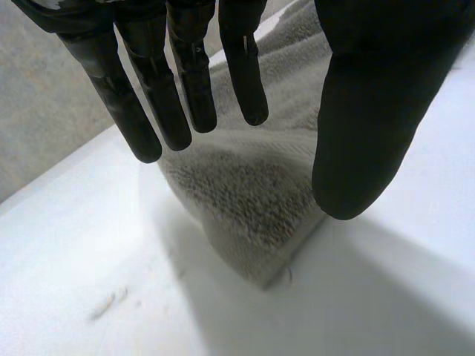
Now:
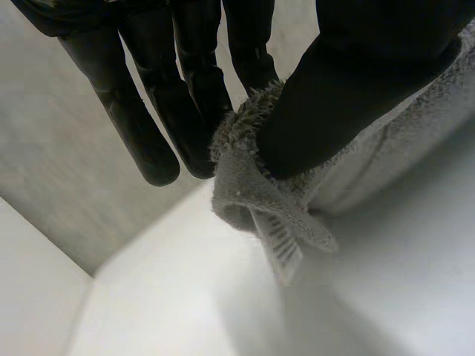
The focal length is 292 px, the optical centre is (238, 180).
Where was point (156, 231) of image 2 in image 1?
[62, 166]
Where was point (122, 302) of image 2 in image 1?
[6, 229]
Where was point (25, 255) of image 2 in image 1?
out of view
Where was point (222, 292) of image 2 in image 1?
[96, 204]
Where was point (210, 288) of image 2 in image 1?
[88, 203]
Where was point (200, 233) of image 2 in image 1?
[98, 161]
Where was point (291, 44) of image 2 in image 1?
out of view
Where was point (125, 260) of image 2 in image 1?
[24, 194]
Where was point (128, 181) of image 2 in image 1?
[28, 111]
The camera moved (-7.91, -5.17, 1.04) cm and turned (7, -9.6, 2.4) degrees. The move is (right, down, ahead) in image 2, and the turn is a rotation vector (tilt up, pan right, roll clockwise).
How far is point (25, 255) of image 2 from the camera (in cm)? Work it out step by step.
Match in image 1: out of view, so can't triangulate
Depth by eye ≈ 52.1 cm
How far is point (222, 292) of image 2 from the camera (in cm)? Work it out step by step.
Match in image 1: (96, 204)
Lens distortion: small
With the camera's turn undone = (96, 204) rotated by (-7, 9.6, -2.4) degrees = (152, 243)
Disparity in x = 152 − 222 = -70 px
Pixels from centre = 152 − 238 = -86 px
Depth = (focal length × move right − pixels from centre × move ahead) ÷ disparity = (292 × (-7.91) − (-86) × 1.04) ÷ (-70) = (-2309.72 − (-89.44)) ÷ (-70) = -2220.28 ÷ (-70) = 31.7 cm
